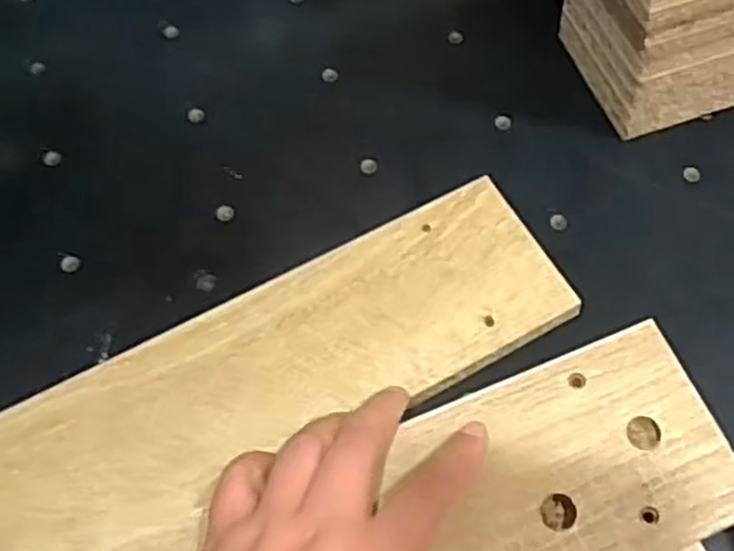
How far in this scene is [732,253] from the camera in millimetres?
415

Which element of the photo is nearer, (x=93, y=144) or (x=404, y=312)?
(x=404, y=312)

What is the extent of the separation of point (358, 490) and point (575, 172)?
0.229 meters

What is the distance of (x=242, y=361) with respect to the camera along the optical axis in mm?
402

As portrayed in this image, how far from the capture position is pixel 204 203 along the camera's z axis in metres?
0.467

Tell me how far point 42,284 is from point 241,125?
13.5 centimetres

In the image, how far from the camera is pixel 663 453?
1.096 feet

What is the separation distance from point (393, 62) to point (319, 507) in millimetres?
291

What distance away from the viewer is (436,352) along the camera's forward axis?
15.44 inches

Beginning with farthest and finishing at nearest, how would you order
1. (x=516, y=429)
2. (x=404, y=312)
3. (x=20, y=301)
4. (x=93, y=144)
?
(x=93, y=144) > (x=20, y=301) > (x=404, y=312) > (x=516, y=429)

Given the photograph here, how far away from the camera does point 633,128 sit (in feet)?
1.470

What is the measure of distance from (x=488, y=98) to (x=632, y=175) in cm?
9.8

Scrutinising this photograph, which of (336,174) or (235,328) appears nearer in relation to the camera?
(235,328)

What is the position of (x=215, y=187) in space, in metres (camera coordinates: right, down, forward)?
(-0.081, -0.050, 0.471)

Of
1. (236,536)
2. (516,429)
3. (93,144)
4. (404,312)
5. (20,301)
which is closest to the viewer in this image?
(236,536)

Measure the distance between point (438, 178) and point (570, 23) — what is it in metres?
0.126

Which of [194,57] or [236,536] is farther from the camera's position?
[194,57]

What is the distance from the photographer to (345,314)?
407mm

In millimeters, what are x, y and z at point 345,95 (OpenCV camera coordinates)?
(-11, -109, 496)

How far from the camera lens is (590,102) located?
47.5cm

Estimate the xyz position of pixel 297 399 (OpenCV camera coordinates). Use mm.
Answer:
(-29, 55, 387)

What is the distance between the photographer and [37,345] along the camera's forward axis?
0.435 meters

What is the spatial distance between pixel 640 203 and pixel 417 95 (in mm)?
147
